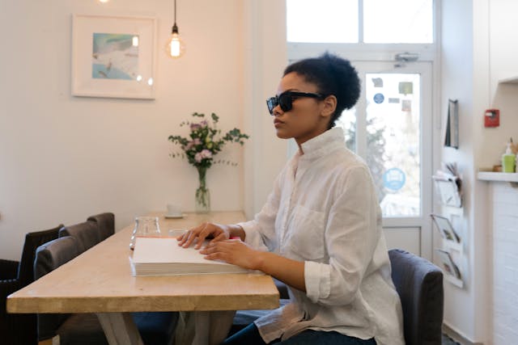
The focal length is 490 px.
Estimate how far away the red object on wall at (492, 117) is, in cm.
286.9
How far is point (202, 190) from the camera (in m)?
3.12
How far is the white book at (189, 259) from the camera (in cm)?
117.5
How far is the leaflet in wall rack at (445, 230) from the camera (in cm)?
316.0
